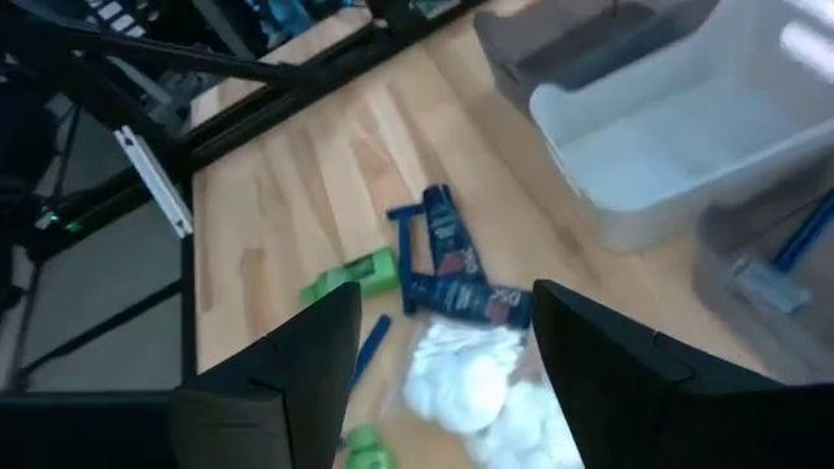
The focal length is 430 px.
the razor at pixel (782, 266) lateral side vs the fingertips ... Right
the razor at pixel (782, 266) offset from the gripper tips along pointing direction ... 16.4 cm
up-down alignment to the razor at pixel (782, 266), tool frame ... Down 6.6 cm
